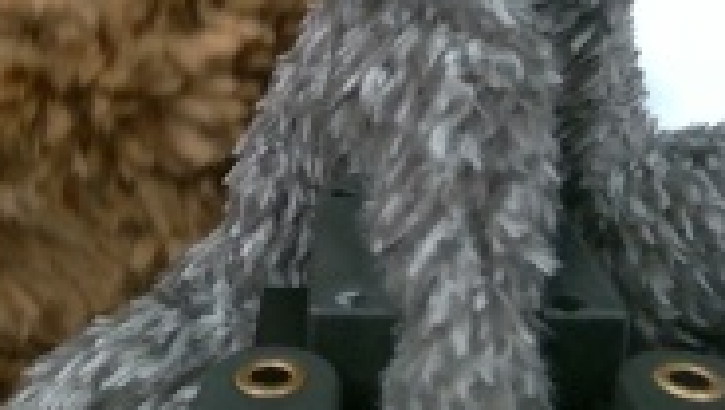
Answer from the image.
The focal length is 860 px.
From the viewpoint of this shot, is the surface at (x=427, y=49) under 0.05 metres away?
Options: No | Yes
No
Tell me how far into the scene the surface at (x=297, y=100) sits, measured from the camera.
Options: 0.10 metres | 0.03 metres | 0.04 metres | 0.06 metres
0.10 metres
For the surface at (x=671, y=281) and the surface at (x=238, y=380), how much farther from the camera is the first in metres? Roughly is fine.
0.03 metres
